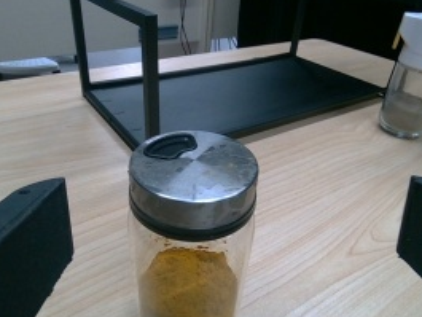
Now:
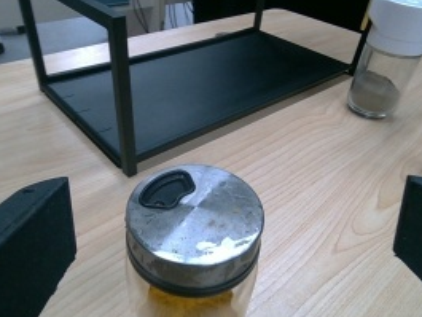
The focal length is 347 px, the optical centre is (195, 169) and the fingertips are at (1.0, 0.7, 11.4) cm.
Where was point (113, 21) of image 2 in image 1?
[146, 19]
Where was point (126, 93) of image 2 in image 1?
[154, 81]
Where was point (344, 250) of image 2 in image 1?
[360, 254]
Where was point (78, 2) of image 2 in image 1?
[119, 7]
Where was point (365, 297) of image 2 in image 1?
[378, 299]
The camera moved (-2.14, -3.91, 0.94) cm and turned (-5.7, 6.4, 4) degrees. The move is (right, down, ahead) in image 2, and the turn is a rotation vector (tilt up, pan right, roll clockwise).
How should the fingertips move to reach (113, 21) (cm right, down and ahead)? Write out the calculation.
Same point in image 1: (146, 19)
Lens distortion: small
With the camera's turn undone = (146, 19) rotated by (5.7, -6.4, -4) degrees = (90, -23)
Disparity in y = -23 - 21 = -44 px
Pixels from centre = -23 - 169 = -192 px
Depth = (focal length * move down - pixels from centre * move ahead) / disparity = (347 * (-3.91) - (-192) * 0.94) / (-44) = (-1356.77 - (-180.48)) / (-44) = -1176.29 / (-44) = 26.7 cm
Right of the camera = (x - centre x) * depth / focal length = (113 - 195) * 26.7 / 347 = -6.3 cm
Down from the camera = (y - centre y) * depth / focal length = (21 - 169) * 26.7 / 347 = -11.4 cm
From the fingertips = (right, down, depth) - fingertips = (-6.3, -11.4, 26.7) - (1.0, 0.7, 11.4) = (-7.3, -12.1, 15.3) cm
Between the fingers? no
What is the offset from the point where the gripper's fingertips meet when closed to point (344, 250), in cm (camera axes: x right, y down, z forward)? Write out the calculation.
Same point in image 1: (360, 254)
Lens distortion: small
With the camera's turn undone = (360, 254) rotated by (5.7, -6.4, -4) degrees = (316, 206)
Disparity in y = 206 - 250 = -44 px
Pixels from centre = 206 - 169 = 37 px
Depth = (focal length * move down - pixels from centre * move ahead) / disparity = (347 * (-3.91) - 37 * 0.94) / (-44) = (-1356.77 - 34.78) / (-44) = -1391.55 / (-44) = 31.6 cm
Right of the camera ~ 13.7 cm
Down from the camera ~ 7.5 cm
From the fingertips = (right, down, depth) - fingertips = (13.7, 7.5, 31.6) - (1.0, 0.7, 11.4) = (12.7, 6.8, 20.2) cm
Between the fingers? no
